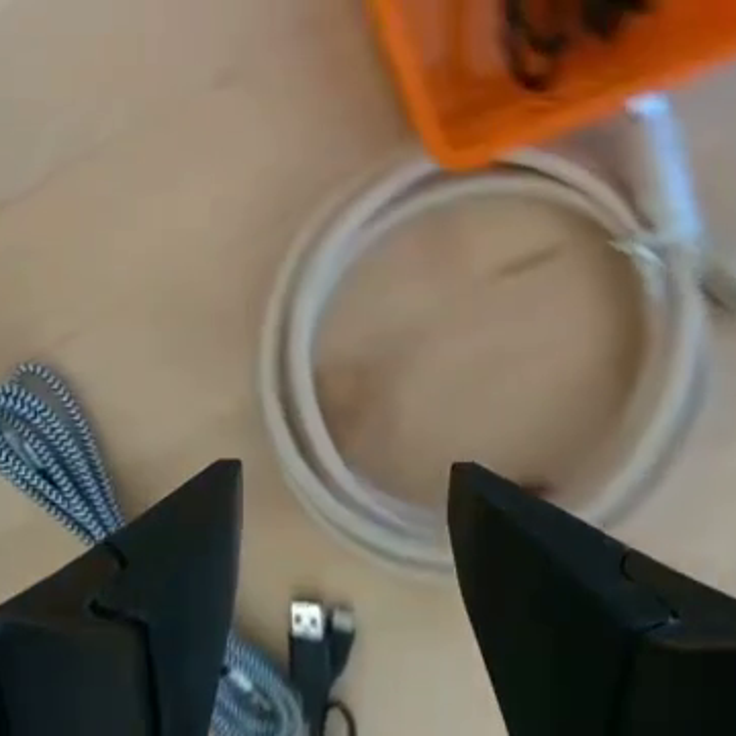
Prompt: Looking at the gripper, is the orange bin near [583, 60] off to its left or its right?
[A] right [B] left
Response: A

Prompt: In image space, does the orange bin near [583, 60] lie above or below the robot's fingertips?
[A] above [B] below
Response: A

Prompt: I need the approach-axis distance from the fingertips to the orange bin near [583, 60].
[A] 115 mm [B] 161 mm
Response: A

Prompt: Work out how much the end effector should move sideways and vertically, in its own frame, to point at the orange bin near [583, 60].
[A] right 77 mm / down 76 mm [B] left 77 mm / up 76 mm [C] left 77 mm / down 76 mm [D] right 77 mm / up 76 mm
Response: D

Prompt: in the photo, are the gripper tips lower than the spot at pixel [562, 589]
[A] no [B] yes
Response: A

